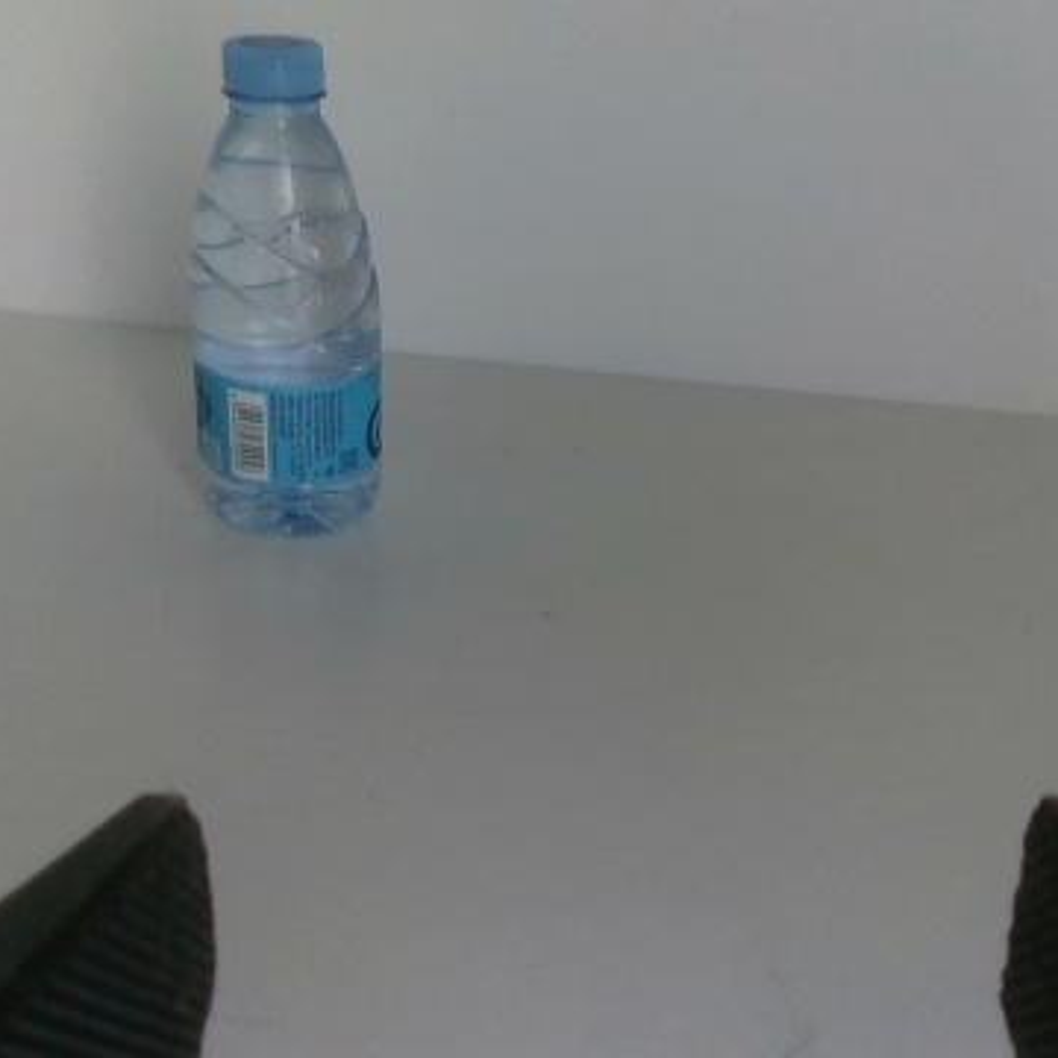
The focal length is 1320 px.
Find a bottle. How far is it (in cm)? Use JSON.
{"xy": [286, 283], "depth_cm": 45.2}
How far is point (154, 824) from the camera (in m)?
0.106
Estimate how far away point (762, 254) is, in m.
0.620
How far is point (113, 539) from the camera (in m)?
0.486
